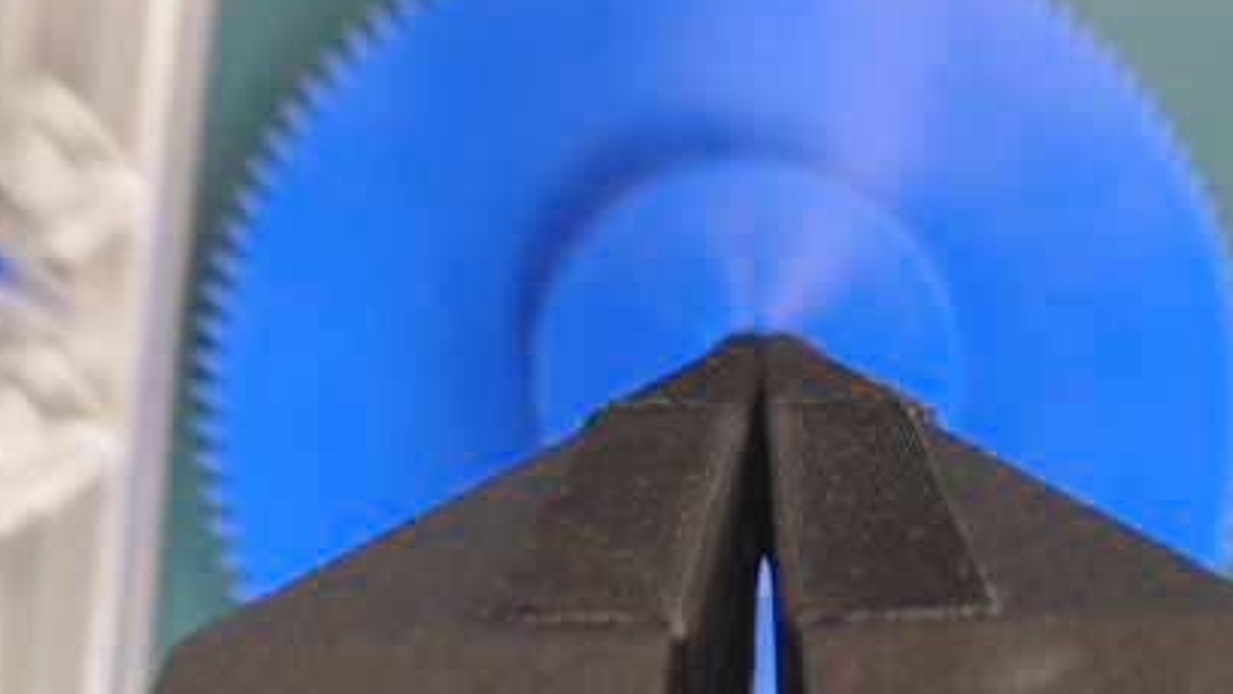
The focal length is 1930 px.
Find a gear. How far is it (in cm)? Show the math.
Location: (731, 95)
Edge pixels: (227, 248), (1217, 217)
Span in the image = √((1217 − 227)² + (248 − 217)²) = 990 px
Actual span ≈ 15.3 cm
Distance from the camera = focal length × actual span / span in the image = 1930 × 15.3 / 990 = 29.8 cm
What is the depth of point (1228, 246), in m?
0.319
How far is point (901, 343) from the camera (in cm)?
28.8
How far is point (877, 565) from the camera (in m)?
0.106
